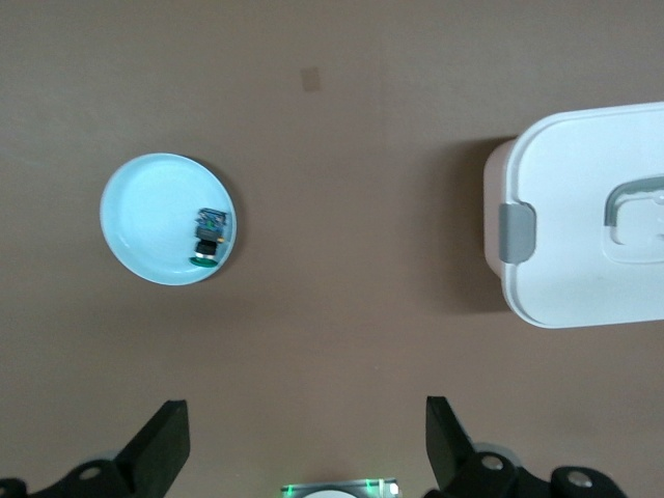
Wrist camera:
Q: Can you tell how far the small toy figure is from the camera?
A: Depth: 21.4in.
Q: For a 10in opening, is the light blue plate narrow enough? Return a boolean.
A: true
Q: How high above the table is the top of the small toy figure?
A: It reaches 1.4in.
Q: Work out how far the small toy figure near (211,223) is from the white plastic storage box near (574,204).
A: It comes to 17.2in.
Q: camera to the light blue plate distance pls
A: 22.3in from the camera.
